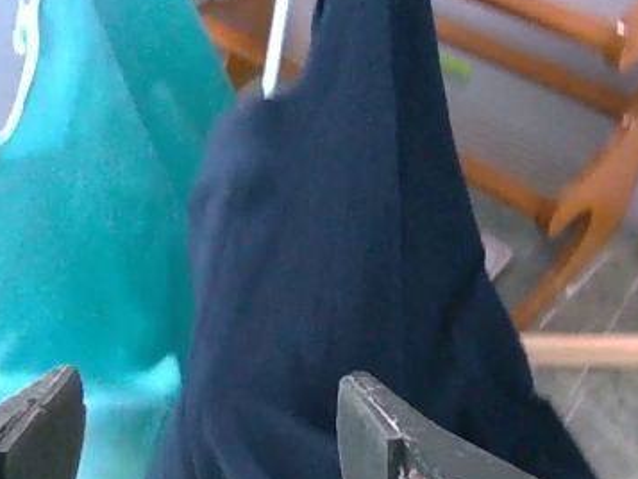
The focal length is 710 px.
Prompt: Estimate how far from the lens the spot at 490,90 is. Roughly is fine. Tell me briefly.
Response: 70 cm.

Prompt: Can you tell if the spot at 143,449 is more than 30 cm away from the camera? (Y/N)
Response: Y

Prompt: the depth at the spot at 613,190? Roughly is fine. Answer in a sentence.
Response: That's 64 cm.

